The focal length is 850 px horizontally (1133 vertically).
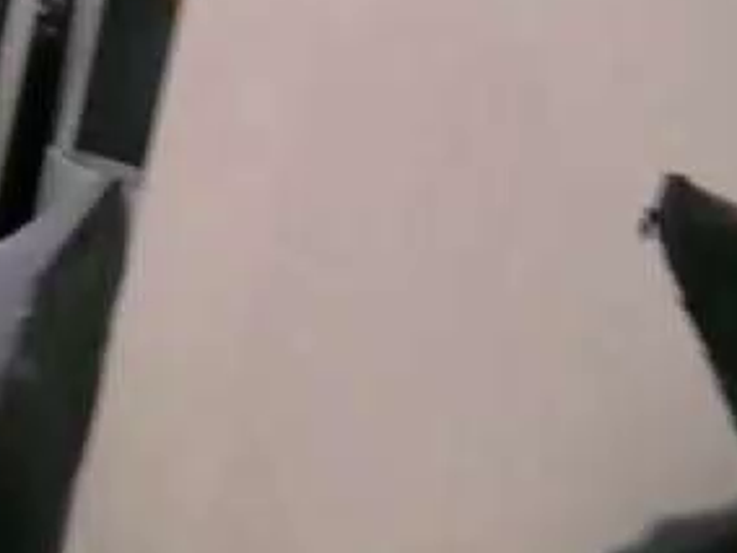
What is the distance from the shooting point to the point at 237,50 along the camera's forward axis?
646 millimetres

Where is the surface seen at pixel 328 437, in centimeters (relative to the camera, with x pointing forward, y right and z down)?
(55.5, -2.8, 7.8)

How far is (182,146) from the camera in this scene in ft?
2.213

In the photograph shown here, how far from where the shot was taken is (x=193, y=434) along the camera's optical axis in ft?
2.070

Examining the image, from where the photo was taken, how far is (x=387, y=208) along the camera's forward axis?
544 mm

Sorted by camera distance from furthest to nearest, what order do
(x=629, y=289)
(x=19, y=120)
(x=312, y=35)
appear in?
(x=19, y=120) > (x=312, y=35) > (x=629, y=289)

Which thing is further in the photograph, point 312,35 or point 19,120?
point 19,120

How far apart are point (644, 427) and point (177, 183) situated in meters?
0.393

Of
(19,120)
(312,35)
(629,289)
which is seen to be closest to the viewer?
(629,289)

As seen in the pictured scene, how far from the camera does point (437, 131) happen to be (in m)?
0.527

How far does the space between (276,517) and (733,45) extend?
352 mm

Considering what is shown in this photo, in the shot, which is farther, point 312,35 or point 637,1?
point 312,35

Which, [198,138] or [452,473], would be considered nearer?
[452,473]

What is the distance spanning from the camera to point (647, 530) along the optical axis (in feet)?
1.406

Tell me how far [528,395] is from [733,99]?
154mm

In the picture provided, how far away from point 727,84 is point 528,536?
0.202 m

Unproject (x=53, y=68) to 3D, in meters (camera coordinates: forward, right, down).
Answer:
(1.246, -0.485, -0.238)

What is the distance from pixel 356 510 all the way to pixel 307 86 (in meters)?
0.222

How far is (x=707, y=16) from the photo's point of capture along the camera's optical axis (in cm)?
43.4

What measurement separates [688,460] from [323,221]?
0.850ft

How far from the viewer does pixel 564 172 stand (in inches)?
18.62

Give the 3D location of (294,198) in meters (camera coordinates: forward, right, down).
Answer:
(0.594, -0.054, -0.042)

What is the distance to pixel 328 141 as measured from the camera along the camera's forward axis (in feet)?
1.905
